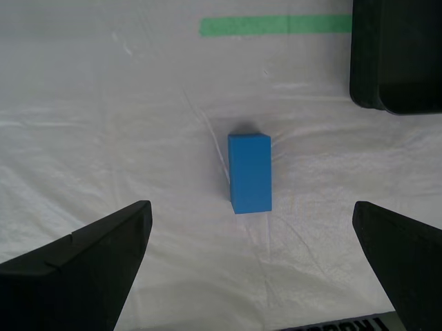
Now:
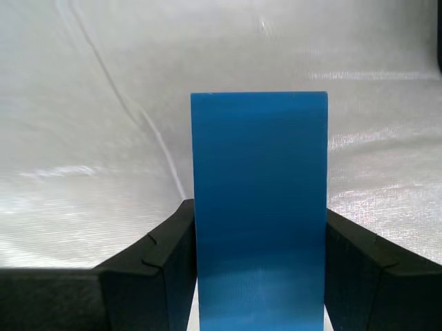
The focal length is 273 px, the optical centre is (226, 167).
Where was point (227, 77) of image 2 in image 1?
[245, 97]
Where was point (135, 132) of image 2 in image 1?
[198, 123]
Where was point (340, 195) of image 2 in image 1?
[298, 158]
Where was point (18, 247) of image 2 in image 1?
[138, 180]
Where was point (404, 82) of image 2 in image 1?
[332, 102]
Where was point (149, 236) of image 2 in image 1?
on the gripper
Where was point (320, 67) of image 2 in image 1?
[291, 93]
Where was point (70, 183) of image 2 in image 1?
[165, 149]
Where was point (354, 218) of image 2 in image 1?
[304, 169]
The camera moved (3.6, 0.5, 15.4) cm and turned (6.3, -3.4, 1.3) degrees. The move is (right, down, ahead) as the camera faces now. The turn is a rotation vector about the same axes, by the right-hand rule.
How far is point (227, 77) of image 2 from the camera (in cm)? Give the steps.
In image 1: (245, 97)
Lens distortion: small
Without the rotation = (245, 97) rotated by (-6.3, 3.4, -1.3) degrees = (260, 127)
Shift in y = 127 - 77 = 50 px
Pixels from centre = 127 - 167 = -40 px
Depth = (focal length * move down - pixels from centre * move ahead) / shift = (273 * 0.5 - (-40) * 15.4) / 50 = (136.5 - (-616)) / 50 = 752.5 / 50 = 15.1 cm
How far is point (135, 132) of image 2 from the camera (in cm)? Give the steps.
In image 1: (198, 123)
Lens distortion: small
Without the rotation = (198, 123) rotated by (-6.3, 3.4, -1.3) degrees = (214, 154)
Shift in x = 214 - 135 = 79 px
Pixels from centre = 214 - 226 = -12 px
Depth = (focal length * move right - pixels from centre * move ahead) / shift = (273 * 3.6 - (-12) * 15.4) / 79 = (982.8 - (-184.8)) / 79 = 1167.6 / 79 = 14.8 cm
